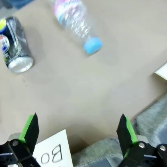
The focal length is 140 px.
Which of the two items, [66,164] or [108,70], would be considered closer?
[66,164]

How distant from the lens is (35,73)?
0.29 metres

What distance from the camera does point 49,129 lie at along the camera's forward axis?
0.894 feet

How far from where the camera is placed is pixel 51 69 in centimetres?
29.0

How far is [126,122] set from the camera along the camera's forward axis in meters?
0.12

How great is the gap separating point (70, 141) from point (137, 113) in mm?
142

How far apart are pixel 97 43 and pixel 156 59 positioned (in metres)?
0.13

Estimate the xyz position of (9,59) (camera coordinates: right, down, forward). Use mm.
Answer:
(-141, -47, 251)

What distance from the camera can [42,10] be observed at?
313mm

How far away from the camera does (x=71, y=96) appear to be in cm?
28.0

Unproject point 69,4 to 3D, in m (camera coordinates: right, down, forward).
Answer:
(-0.026, -0.164, 0.271)

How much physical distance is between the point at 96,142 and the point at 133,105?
10.1 cm

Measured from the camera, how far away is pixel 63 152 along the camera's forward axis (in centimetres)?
21.8

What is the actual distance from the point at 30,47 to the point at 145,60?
0.25 m

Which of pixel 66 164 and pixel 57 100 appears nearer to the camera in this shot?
pixel 66 164

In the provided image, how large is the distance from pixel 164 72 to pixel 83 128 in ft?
0.61

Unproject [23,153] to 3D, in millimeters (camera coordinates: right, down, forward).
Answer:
(-38, 45, 80)

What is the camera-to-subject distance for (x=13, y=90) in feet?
0.95

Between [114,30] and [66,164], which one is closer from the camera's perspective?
[66,164]

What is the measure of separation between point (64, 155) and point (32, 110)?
0.12 m

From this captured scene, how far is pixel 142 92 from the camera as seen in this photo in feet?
0.89
